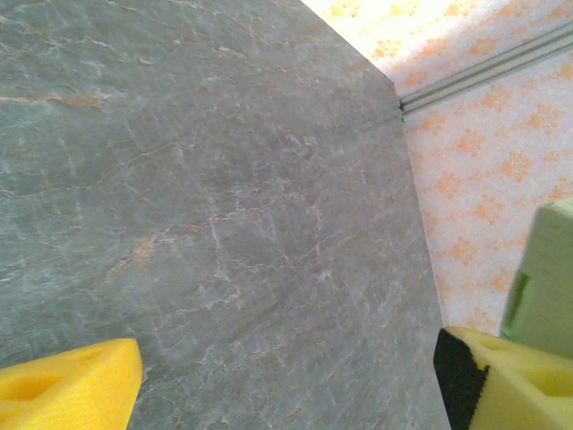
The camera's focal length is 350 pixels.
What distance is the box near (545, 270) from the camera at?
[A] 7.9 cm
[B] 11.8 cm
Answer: A
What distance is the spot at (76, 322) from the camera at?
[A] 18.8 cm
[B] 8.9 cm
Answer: A
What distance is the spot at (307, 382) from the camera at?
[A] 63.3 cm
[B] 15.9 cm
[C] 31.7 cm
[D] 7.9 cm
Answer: C
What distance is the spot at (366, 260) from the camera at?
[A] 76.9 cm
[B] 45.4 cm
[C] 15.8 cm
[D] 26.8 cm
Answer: B
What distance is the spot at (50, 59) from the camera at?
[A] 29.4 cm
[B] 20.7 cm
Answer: B
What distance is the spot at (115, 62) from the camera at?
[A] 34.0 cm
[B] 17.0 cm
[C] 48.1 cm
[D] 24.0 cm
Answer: D
